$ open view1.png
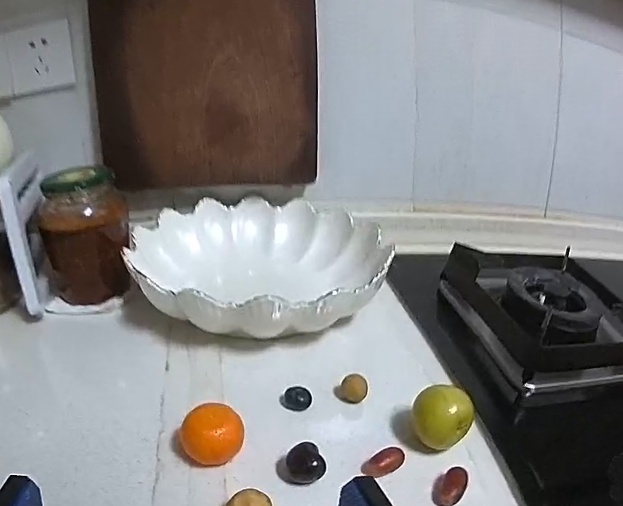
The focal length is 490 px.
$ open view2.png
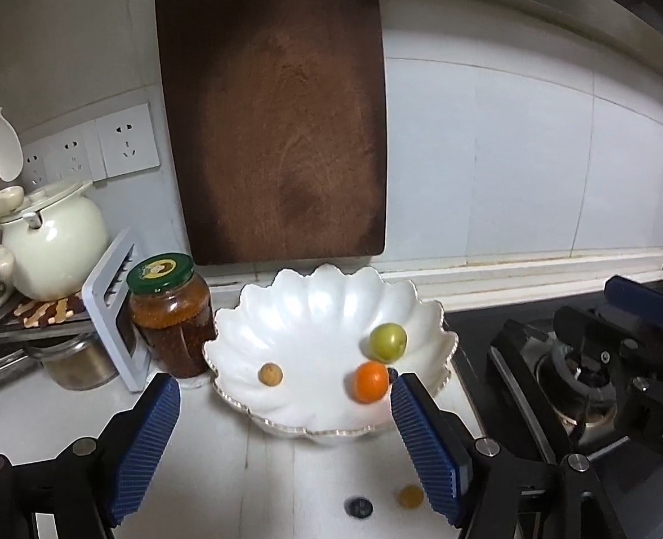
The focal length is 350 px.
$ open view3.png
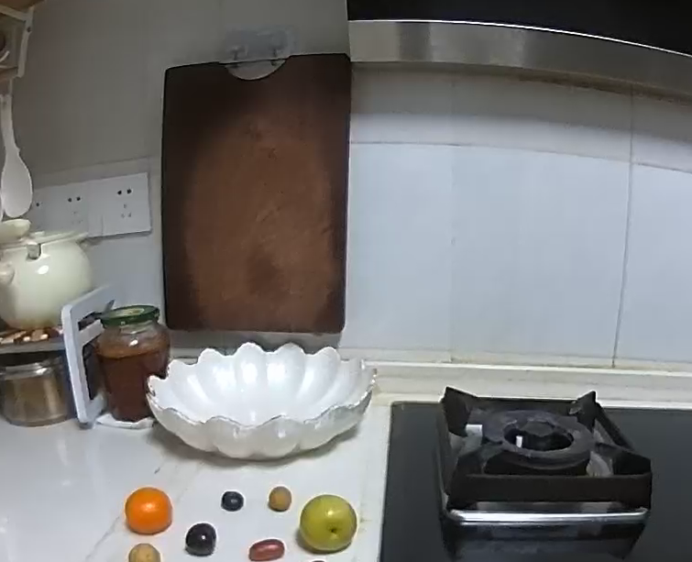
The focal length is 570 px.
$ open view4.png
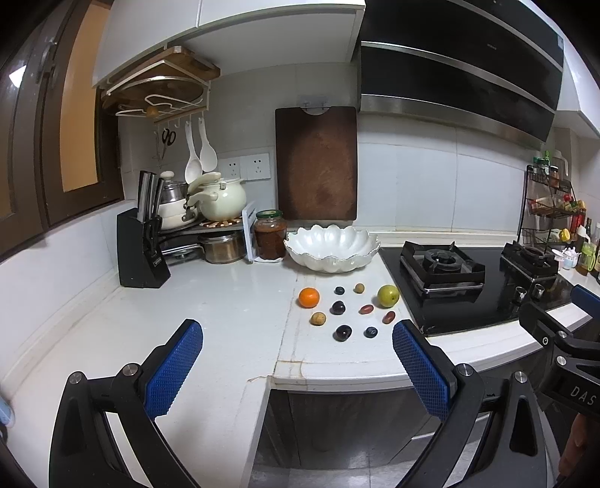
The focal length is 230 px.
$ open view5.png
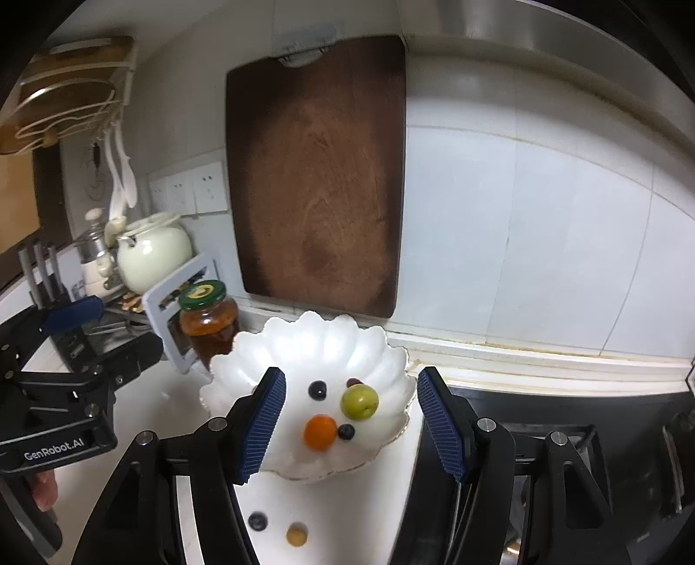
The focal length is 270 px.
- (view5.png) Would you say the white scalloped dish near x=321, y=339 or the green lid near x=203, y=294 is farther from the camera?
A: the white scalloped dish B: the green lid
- A
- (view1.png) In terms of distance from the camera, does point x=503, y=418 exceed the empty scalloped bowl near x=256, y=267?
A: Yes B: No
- B
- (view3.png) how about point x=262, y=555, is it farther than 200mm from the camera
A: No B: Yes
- B
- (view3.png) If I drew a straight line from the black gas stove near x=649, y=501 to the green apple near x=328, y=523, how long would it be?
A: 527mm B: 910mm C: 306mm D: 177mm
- C
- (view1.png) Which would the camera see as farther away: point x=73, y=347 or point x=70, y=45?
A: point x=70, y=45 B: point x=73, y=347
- A
